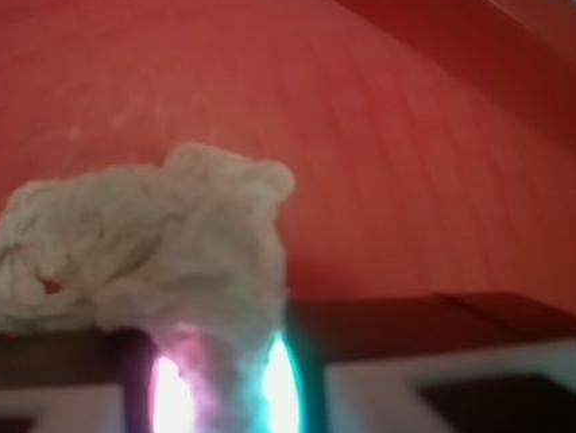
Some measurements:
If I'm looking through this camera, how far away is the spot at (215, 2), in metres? approximately 0.088m
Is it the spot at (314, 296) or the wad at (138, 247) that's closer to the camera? the wad at (138, 247)
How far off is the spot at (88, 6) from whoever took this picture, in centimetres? approximately 8.1cm
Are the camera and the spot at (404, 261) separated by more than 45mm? yes
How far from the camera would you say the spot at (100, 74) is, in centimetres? approximately 8.3cm
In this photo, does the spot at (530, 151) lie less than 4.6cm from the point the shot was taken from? no
